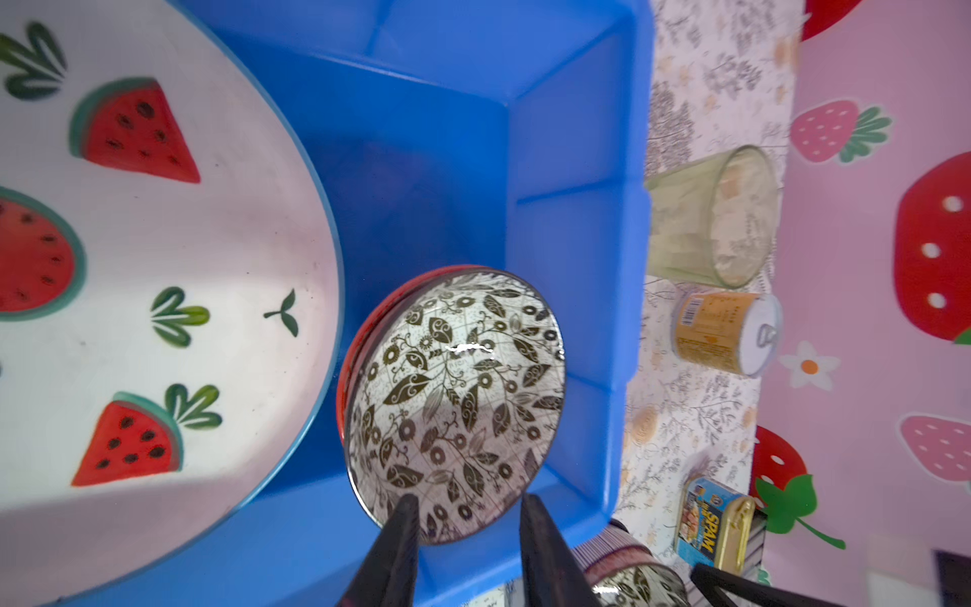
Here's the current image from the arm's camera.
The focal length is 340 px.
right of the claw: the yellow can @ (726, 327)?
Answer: yes
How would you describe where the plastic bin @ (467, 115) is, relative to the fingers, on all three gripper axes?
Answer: left by 0.0 inches, up by 3.9 inches, forward by 7.1 inches
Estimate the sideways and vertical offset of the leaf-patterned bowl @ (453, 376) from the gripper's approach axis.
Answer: left by 0.4 inches, down by 1.2 inches
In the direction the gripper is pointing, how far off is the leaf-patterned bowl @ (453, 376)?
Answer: 4.1 inches
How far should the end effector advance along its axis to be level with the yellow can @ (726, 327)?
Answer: 8.2 inches
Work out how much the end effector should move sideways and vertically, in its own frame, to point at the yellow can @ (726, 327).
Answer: right by 9.3 inches, down by 2.3 inches
